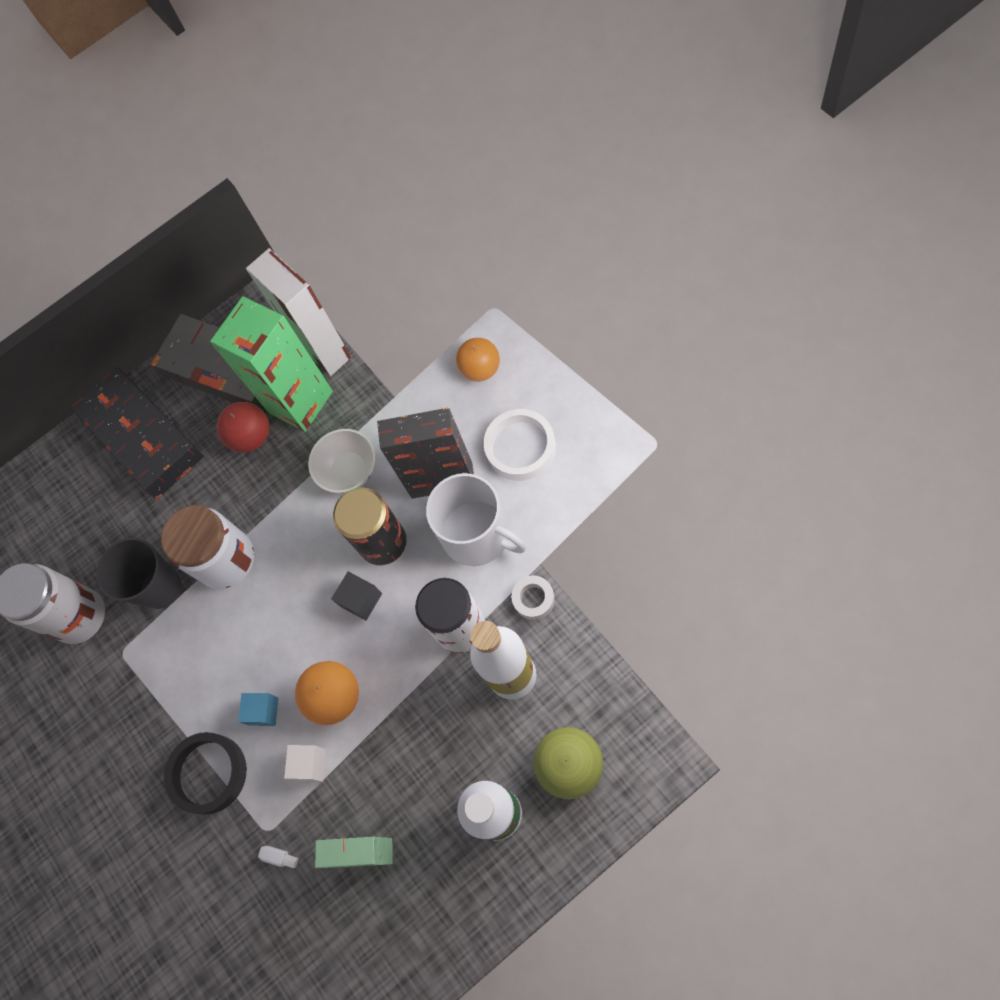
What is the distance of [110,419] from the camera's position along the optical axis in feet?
4.484

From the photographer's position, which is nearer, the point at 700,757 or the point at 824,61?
the point at 700,757

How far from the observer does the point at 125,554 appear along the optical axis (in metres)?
1.262

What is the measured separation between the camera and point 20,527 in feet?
4.500

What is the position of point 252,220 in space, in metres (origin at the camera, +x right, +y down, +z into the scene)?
(-0.363, -0.410, 1.433)

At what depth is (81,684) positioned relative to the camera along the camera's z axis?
4.196ft

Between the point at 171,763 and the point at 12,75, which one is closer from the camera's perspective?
the point at 171,763

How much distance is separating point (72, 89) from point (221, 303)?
189.3 cm

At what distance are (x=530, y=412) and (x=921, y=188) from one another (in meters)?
1.653

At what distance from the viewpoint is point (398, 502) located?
1.308 m

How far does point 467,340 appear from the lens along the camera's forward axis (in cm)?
132.5

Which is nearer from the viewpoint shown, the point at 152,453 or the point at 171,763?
the point at 171,763

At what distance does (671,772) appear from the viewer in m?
1.144

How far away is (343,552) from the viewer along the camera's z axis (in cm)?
129.4

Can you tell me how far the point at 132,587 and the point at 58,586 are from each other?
107 millimetres

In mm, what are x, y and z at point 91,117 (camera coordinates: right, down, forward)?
(-1207, -1130, 2884)

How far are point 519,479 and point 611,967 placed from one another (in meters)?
1.158

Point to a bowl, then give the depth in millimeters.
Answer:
[342, 461], 1335 millimeters
